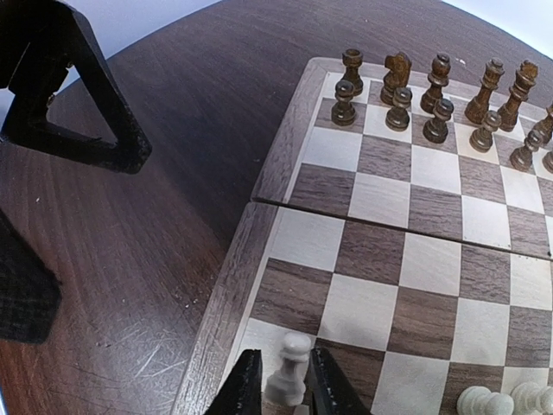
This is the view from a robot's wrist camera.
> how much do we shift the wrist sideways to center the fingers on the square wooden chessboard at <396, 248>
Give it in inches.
Right by 2.1in
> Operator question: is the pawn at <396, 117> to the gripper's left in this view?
No
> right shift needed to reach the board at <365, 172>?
Yes
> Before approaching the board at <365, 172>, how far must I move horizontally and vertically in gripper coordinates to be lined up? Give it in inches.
Right by 1.7in, up by 1.6in
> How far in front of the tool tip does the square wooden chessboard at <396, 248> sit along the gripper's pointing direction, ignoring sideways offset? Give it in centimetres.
About 4.9cm
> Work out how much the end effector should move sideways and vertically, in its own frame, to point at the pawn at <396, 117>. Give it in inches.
Right by 2.7in, up by 2.8in
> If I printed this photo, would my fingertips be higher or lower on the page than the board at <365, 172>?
Lower
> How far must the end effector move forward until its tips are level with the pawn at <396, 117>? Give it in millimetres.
About 107mm
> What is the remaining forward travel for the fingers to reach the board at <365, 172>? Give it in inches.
About 3.4in
